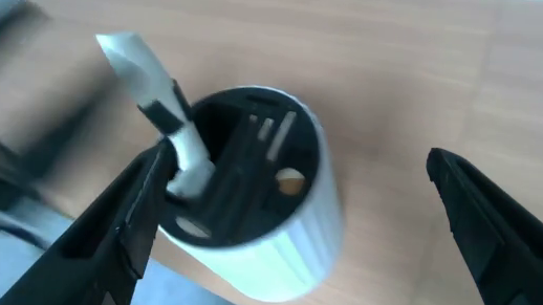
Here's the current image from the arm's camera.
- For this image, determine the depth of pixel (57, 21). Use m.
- 0.895 metres
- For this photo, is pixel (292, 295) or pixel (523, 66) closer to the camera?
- pixel (292, 295)
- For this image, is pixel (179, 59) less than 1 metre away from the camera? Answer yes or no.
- yes
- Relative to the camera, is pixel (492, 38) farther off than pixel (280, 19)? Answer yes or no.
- no
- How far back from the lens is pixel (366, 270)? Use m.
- 0.405 metres
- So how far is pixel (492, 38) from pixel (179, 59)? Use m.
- 0.555 metres
